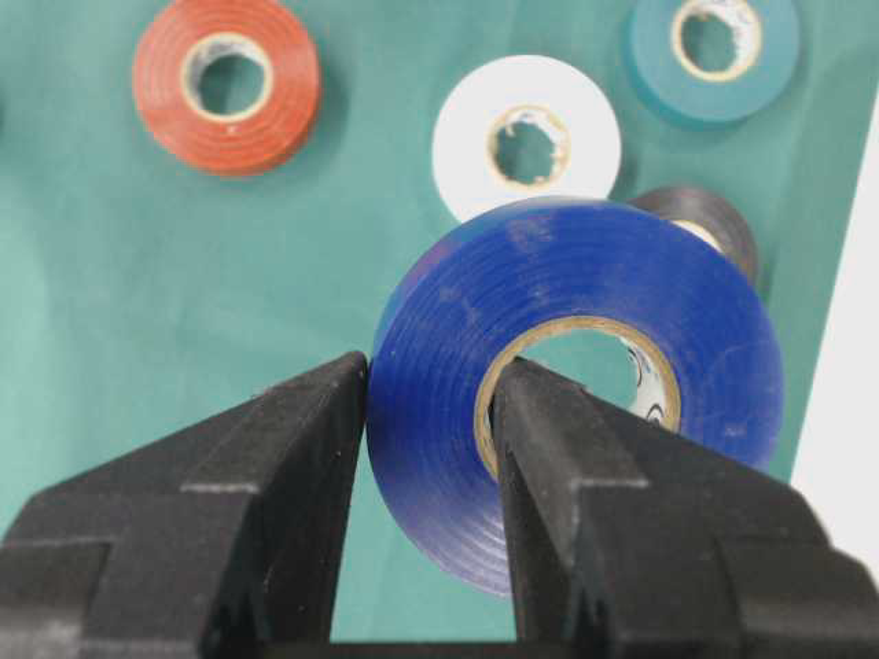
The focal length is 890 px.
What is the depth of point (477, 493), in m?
0.153
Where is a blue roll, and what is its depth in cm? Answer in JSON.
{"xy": [544, 264], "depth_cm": 14.2}
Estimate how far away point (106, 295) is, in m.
0.364
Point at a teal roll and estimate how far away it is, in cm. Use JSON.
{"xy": [701, 99], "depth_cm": 35.6}
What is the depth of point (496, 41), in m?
0.369
